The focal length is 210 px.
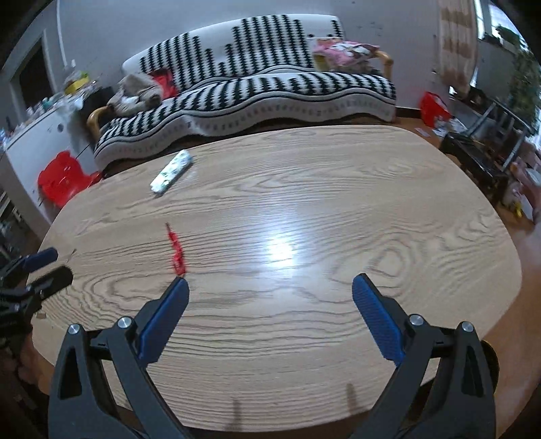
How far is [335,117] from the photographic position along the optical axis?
0.834 m

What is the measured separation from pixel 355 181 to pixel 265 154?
0.187 m

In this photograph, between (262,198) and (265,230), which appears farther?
(262,198)

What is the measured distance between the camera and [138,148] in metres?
0.816

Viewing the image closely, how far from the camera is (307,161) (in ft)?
1.207

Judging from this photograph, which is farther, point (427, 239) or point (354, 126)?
point (354, 126)

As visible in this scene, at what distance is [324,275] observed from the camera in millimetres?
217

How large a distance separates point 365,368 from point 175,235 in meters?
0.293

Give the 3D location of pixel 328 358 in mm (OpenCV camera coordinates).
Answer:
(52, 127, 157)

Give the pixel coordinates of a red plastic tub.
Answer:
[61,181]

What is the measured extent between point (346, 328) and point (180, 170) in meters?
0.397

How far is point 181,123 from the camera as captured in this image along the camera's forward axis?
2.564ft

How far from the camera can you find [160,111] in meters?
0.789

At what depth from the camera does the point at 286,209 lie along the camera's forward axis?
0.957ft

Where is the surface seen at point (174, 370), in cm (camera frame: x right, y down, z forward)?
(-10.1, 15.6, 15.7)

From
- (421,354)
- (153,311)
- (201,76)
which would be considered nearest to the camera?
(421,354)

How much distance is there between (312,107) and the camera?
2.629 feet

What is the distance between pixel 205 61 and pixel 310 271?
1.409 meters
